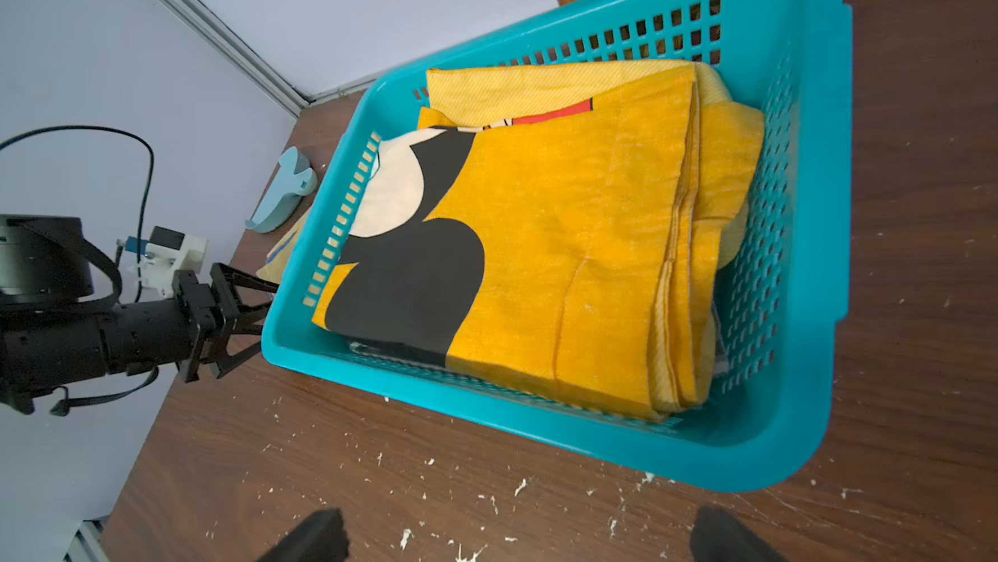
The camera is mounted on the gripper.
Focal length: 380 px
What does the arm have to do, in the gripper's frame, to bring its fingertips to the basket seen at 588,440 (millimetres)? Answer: right by 40 / down by 28 / forward by 60
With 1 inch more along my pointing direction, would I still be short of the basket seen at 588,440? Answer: Yes.
